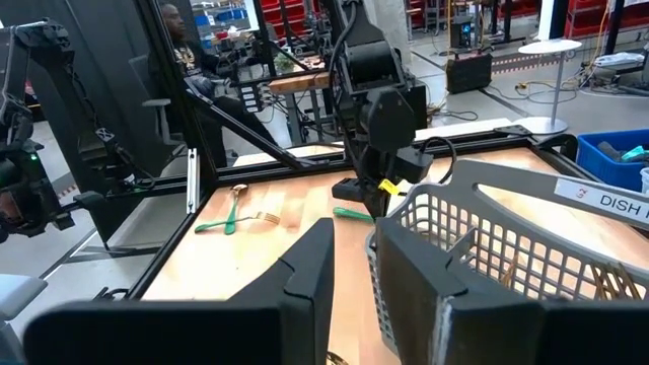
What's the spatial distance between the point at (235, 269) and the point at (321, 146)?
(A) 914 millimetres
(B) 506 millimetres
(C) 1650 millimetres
(B) 506 millimetres
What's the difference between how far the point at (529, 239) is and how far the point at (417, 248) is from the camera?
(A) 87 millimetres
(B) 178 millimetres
(B) 178 millimetres
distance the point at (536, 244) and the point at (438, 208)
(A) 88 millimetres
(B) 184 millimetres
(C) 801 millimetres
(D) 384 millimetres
(A) 88 millimetres
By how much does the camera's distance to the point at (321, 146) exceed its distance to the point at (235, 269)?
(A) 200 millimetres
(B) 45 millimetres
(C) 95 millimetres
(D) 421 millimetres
(D) 421 millimetres
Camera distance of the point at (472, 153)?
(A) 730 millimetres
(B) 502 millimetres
(A) 730 millimetres
